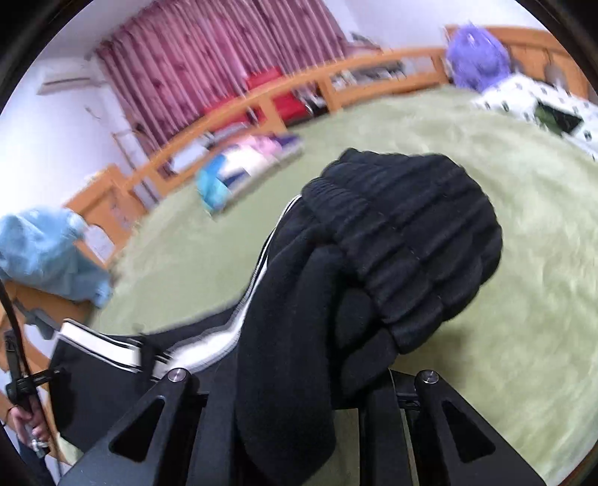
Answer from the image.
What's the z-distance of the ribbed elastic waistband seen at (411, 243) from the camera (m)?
0.075 meters.

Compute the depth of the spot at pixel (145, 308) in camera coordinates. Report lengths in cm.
40.3 centimeters.

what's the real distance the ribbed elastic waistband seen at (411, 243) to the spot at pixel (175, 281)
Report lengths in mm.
468 millimeters.

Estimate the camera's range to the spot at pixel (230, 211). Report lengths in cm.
55.7 centimeters.

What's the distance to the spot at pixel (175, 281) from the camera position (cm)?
42.6 centimeters.

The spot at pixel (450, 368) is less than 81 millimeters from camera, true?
No.

